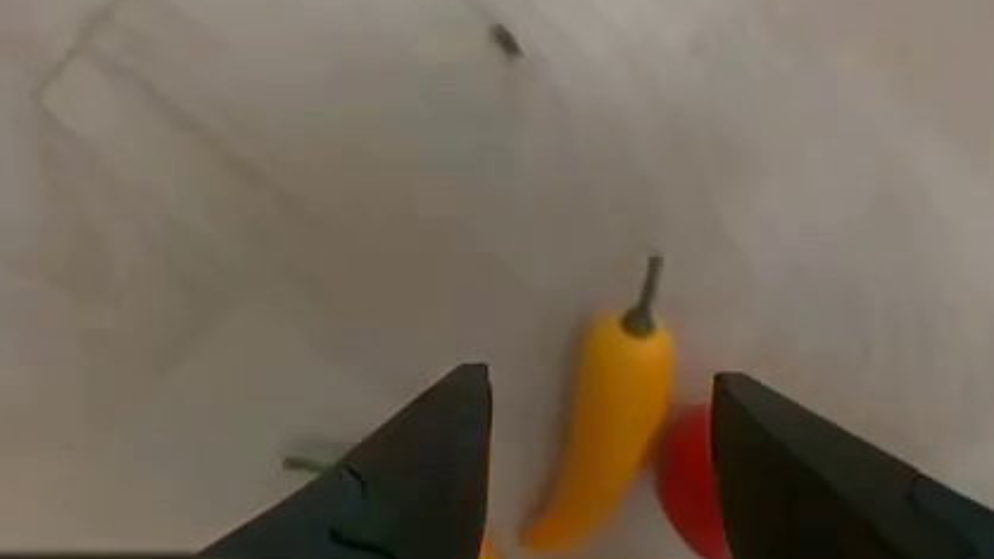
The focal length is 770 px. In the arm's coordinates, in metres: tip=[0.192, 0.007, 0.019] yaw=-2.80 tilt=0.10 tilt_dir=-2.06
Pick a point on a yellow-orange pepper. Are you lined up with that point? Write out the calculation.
Yellow-orange pepper: at (602, 426)
Spot straight below the gripper: (587, 328)
Offset right in the image ≈ 0.003 m
Offset up in the image ≈ -0.016 m
Image right, in the arm's axes = (cos(yaw), sin(yaw)) = (cos(-2.80), sin(-2.80)) = (-0.942, -0.335)
Image up, in the arm's axes = (-sin(yaw), cos(yaw)) = (0.335, -0.942)
Move = offset right × image right + offset up × image up = 0.003 × (-0.942, -0.335) + (-0.016) × (0.335, -0.942) = (-0.008, 0.014) m
Target = tip + move = (0.192, 0.007) + (-0.008, 0.014) = (0.184, 0.021) m
Distance to move = √((-0.008)² + 0.014²) = 0.016 m
Lined up (within 0.02 m)? 0.016 < 0.02, so yes
